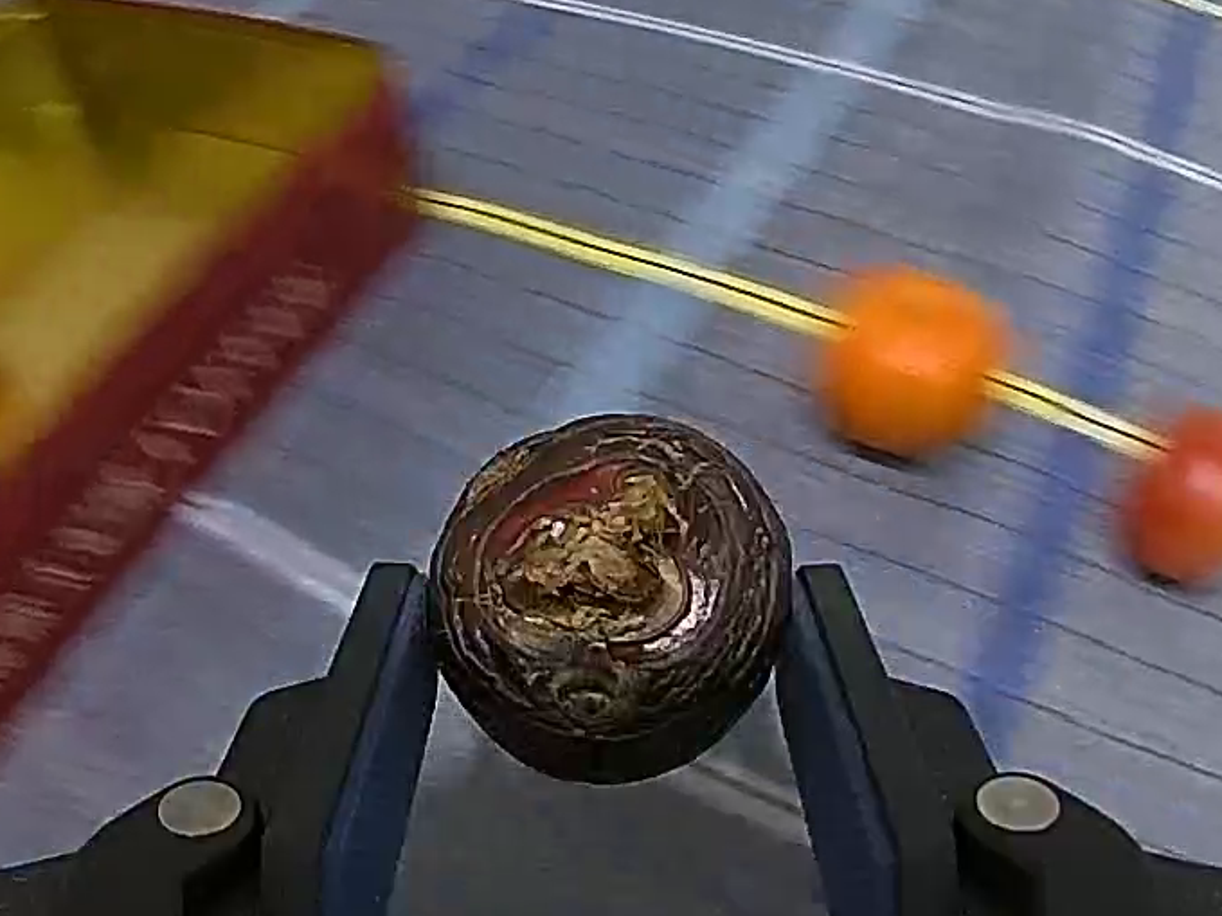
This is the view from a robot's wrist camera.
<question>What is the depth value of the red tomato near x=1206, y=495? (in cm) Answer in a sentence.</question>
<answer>The red tomato near x=1206, y=495 lies at roughly 18.0 centimetres from the camera.</answer>
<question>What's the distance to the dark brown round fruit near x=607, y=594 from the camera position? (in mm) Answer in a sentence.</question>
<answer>The z-distance from the camera to the dark brown round fruit near x=607, y=594 is 103 millimetres.</answer>
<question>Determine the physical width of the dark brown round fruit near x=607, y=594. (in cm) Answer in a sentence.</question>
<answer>The true width of the dark brown round fruit near x=607, y=594 is 3.7 centimetres.</answer>
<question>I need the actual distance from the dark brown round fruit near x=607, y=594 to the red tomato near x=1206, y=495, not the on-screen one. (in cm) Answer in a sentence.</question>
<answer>A straight line from the dark brown round fruit near x=607, y=594 to the red tomato near x=1206, y=495 would be 13.5 centimetres long.</answer>
